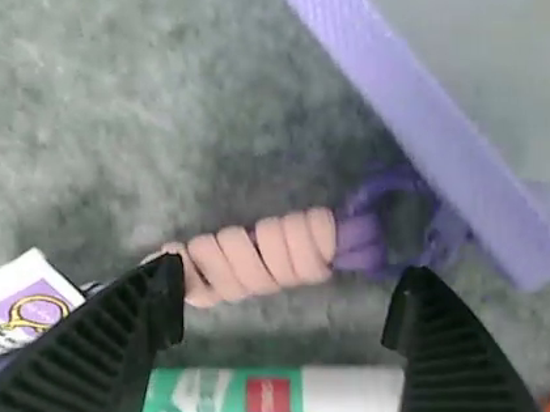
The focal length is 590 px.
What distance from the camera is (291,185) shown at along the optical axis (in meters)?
0.12

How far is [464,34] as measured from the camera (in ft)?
0.38

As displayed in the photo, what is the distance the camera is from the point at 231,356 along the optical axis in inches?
5.10

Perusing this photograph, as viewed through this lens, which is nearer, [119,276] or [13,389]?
[13,389]

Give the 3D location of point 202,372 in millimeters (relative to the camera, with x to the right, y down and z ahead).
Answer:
(-16, 36, 130)

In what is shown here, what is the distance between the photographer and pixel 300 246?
0.12 m

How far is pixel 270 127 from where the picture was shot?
11.9cm

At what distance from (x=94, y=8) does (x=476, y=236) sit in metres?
0.09

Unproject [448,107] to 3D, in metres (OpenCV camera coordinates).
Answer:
(0.033, -0.019, 0.115)

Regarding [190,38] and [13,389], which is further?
[190,38]

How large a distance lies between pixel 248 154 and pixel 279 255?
0.072 ft

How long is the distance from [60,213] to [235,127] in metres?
0.04

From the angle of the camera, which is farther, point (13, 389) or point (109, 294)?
point (109, 294)

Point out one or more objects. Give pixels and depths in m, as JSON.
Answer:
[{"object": "pink coil", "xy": [258, 254], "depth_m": 0.124}]

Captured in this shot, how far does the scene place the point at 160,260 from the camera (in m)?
0.12

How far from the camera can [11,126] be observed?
4.75 inches

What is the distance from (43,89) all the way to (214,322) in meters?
0.06

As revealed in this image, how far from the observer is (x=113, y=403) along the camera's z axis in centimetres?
8.9
